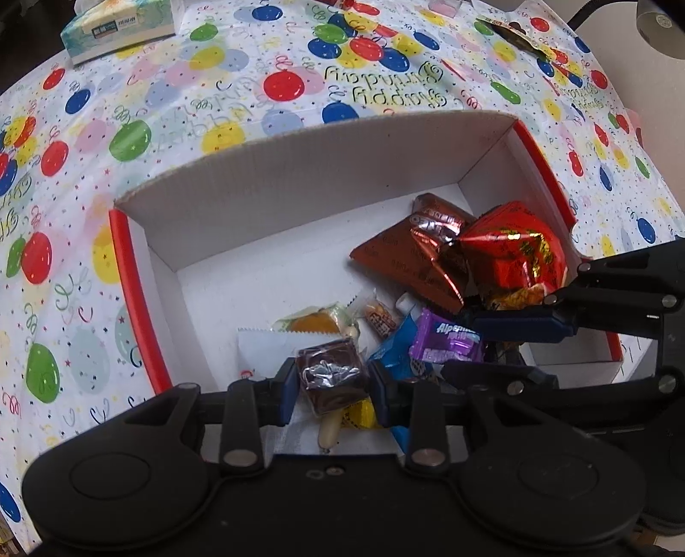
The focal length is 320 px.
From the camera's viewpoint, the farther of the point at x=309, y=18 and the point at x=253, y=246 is the point at x=309, y=18.
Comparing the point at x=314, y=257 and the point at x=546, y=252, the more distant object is the point at x=314, y=257.
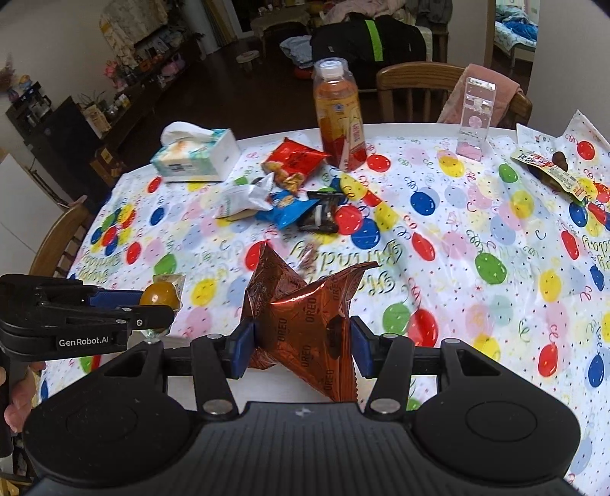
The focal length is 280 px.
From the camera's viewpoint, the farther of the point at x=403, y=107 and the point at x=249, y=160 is the point at x=403, y=107.
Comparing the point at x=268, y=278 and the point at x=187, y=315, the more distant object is the point at x=187, y=315.
